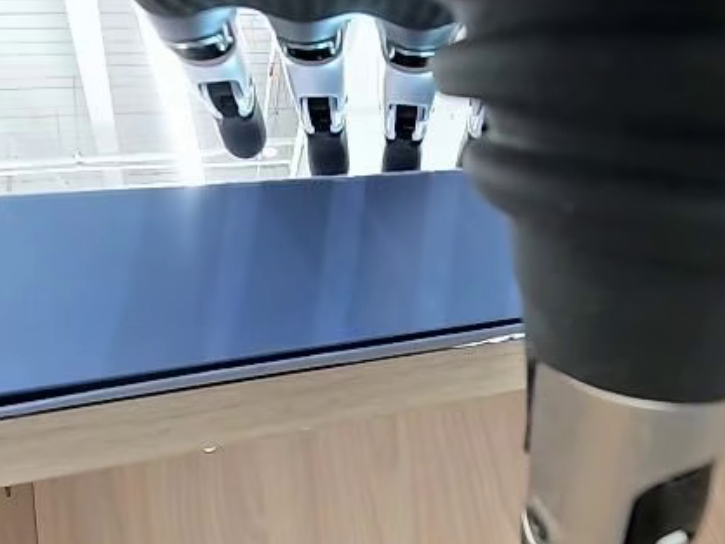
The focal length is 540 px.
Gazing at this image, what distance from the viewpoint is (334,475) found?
421mm

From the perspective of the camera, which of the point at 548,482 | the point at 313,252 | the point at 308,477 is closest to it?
the point at 548,482

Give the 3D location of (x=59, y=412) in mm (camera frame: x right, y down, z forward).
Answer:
(-79, 37, 141)

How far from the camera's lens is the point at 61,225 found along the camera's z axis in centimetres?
10.7

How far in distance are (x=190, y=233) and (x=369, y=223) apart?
0.129 feet

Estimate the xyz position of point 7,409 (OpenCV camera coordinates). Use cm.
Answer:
(-6.5, 2.5, 9.8)

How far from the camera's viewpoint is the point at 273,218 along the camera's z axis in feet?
0.397

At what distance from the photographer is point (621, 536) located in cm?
6.5

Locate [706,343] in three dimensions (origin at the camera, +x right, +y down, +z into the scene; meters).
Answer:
(0.034, 0.007, 0.053)

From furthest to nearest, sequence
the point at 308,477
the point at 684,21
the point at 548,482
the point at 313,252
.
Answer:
1. the point at 308,477
2. the point at 313,252
3. the point at 548,482
4. the point at 684,21

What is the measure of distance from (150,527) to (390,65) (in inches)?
15.10

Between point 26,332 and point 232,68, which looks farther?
point 232,68

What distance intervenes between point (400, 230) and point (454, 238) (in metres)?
0.013

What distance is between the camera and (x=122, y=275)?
0.353 feet

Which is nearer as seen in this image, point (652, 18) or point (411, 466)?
point (652, 18)

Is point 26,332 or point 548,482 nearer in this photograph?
point 548,482

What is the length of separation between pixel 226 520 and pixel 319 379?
1.010ft

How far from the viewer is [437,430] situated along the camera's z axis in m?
0.446

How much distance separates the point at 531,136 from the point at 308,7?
0.186 feet

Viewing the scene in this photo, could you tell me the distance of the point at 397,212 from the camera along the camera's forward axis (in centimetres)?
12.6

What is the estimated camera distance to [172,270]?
4.35 inches

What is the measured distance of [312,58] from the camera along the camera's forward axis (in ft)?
0.454
